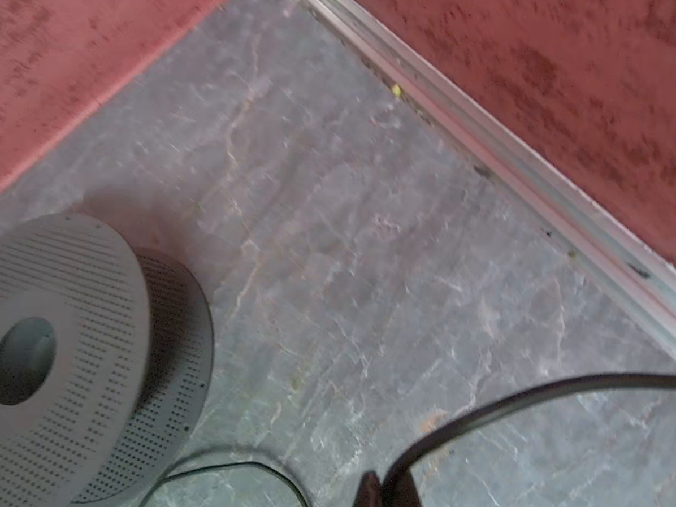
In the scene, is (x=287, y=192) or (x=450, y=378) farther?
(x=287, y=192)

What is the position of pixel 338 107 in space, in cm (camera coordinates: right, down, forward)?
(0.2, -12.1, 35.2)

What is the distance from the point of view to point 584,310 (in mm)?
234

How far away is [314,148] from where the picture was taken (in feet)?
1.13

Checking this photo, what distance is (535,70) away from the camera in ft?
0.88

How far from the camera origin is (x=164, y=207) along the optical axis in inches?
14.70

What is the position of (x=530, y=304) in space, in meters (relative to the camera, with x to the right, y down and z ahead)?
(0.131, 0.032, 0.245)

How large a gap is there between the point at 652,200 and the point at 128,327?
358 mm

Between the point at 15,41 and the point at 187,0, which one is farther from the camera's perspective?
the point at 187,0

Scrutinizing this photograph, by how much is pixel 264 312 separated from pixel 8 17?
34.5 centimetres

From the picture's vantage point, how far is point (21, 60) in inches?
16.26

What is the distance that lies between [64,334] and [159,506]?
13.0 cm

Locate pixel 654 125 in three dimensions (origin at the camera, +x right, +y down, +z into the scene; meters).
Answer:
(0.187, -0.071, 0.210)

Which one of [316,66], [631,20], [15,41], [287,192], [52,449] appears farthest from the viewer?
[15,41]

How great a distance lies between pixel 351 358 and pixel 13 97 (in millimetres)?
424

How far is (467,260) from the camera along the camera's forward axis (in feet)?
0.88

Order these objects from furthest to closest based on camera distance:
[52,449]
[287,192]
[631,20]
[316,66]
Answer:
1. [316,66]
2. [287,192]
3. [52,449]
4. [631,20]

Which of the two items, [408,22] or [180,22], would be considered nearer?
[408,22]

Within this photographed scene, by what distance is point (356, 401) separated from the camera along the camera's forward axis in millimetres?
261

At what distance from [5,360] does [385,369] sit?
26.7 cm

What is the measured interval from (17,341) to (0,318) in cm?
1.8

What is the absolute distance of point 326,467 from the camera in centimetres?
25.2

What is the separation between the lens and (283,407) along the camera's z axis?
0.28 meters
